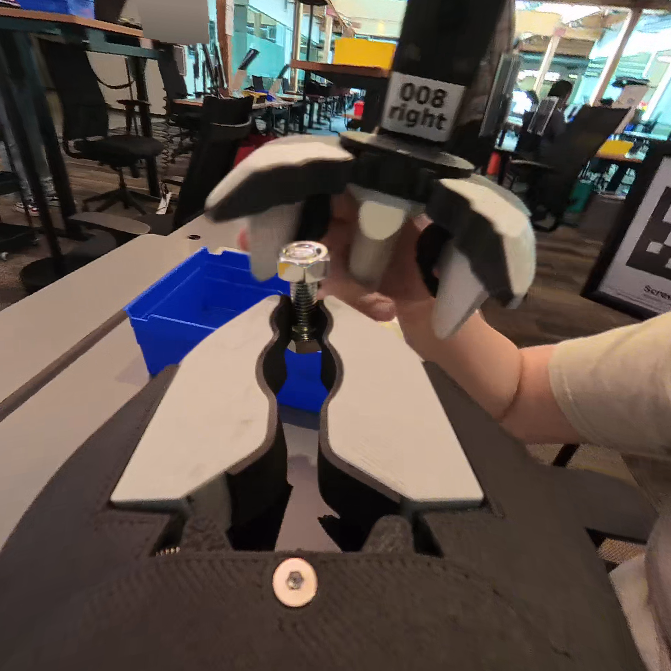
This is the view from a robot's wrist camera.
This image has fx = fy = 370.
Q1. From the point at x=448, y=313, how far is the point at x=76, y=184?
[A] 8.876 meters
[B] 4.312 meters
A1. B

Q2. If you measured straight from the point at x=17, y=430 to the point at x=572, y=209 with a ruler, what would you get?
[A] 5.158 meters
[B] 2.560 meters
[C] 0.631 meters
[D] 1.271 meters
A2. A

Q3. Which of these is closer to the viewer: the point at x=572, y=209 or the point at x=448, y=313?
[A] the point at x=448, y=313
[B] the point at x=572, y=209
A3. A

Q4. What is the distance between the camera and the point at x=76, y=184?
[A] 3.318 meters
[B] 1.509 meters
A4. A

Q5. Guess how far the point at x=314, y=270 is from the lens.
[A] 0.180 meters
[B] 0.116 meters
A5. B

